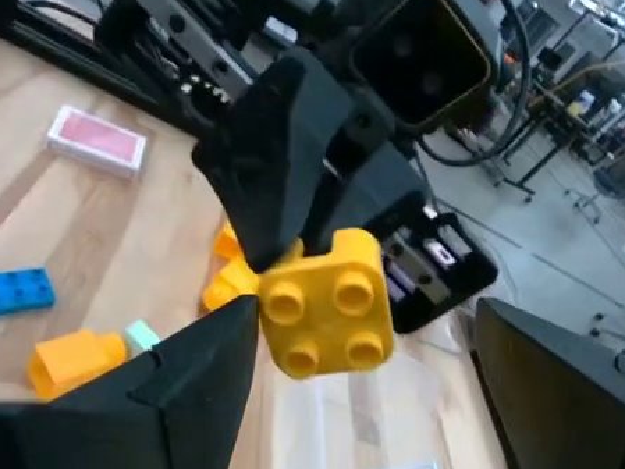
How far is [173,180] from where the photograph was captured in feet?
1.806

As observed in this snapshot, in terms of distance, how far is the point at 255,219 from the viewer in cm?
13.1

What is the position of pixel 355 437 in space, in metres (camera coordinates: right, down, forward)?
(0.042, 0.197, 0.435)

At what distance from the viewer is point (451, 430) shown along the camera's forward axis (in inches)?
20.34

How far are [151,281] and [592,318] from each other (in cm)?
417.9

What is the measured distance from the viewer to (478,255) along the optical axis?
201mm

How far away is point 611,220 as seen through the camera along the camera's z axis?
16.360 ft

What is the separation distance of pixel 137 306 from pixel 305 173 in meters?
0.319

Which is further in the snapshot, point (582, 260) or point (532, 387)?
point (582, 260)

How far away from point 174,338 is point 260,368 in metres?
0.369

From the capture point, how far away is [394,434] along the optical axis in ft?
1.529

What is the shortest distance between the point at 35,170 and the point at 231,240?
0.200m

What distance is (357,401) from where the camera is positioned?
0.469m

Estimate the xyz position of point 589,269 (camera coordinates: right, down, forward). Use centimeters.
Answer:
(280.0, 35.0, 447.0)

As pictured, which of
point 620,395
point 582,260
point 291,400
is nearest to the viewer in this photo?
point 620,395

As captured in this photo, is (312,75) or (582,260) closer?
(312,75)

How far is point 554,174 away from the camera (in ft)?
17.666

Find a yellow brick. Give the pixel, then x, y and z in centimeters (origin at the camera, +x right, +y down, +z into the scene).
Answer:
(325, 298), at (0.3, 1.5, 10.9)
